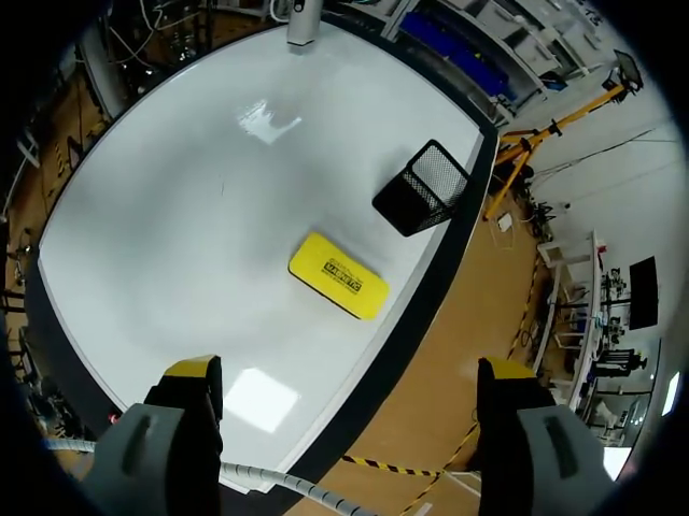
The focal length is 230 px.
**What distance is the eraser at column 339, row 275 from the camera at in millimeters? Return JSON.**
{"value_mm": 241}

**Which one is more in the foreground, the spot at pixel column 336, row 221 or the spot at pixel column 444, row 395? Return JSON.**
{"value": "spot at pixel column 336, row 221"}

**Give me the depth of the spot at pixel column 204, row 114. Measure in millimeters. Return JSON.**
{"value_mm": 235}

**Depth-wise, which is further back, the spot at pixel column 493, row 194 or the spot at pixel column 460, row 176? Return JSON.**
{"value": "spot at pixel column 493, row 194"}

**Check: the spot at pixel column 396, row 446 nearer than 2000 millimetres to camera? Return JSON.**
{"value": true}

